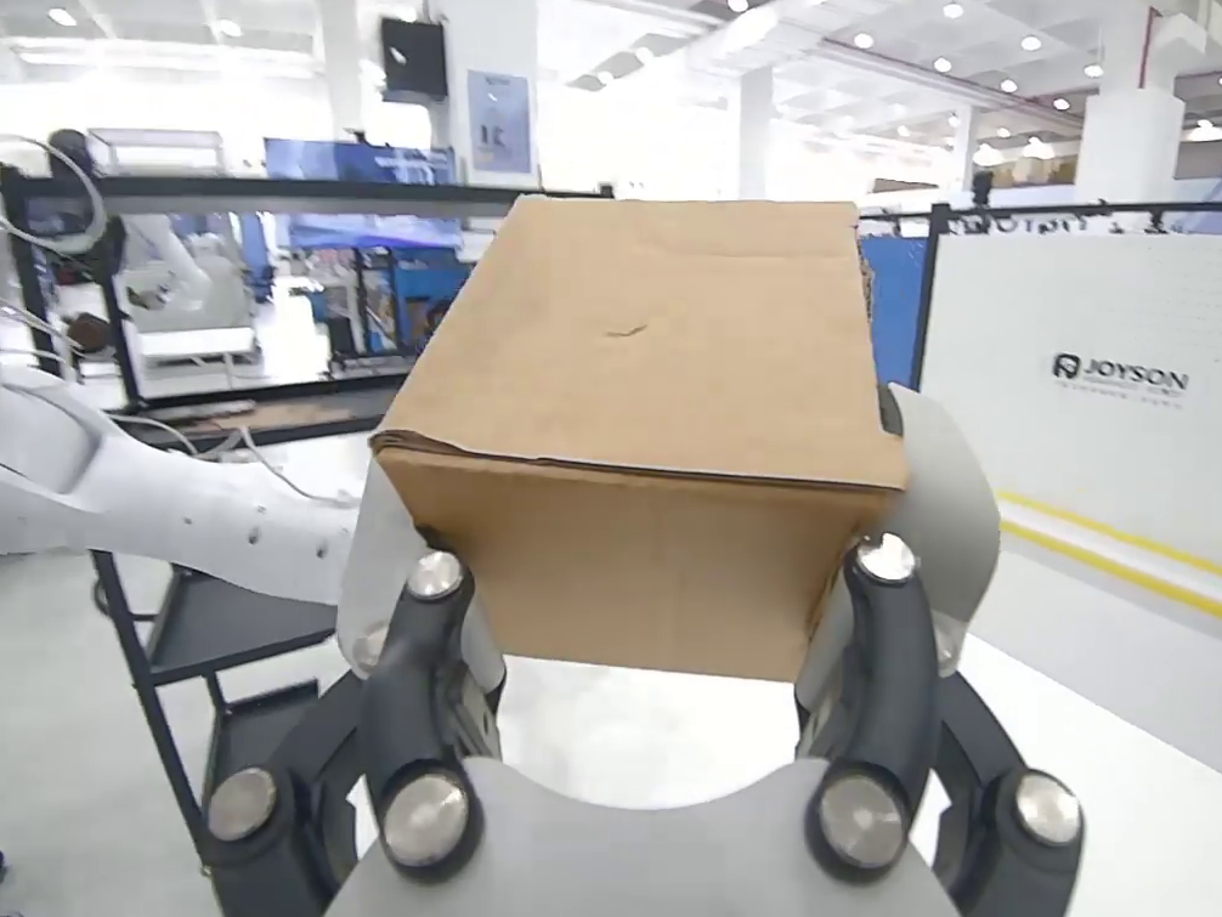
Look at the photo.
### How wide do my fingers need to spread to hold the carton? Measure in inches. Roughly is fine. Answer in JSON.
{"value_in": 3}

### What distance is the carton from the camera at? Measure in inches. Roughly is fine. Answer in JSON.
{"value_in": 3}

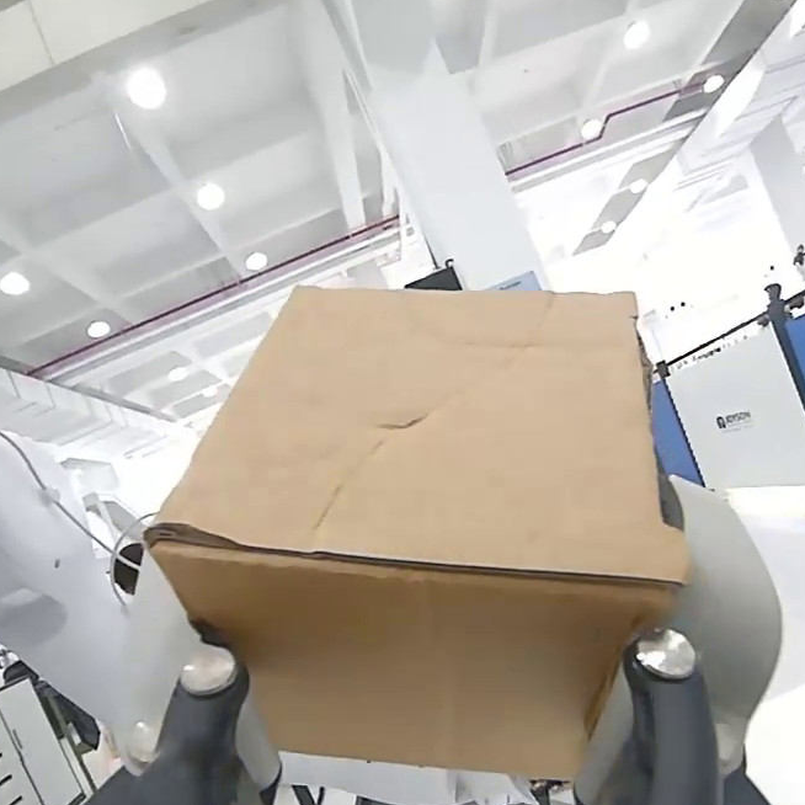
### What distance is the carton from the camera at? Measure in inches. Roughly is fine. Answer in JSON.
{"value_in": 3}

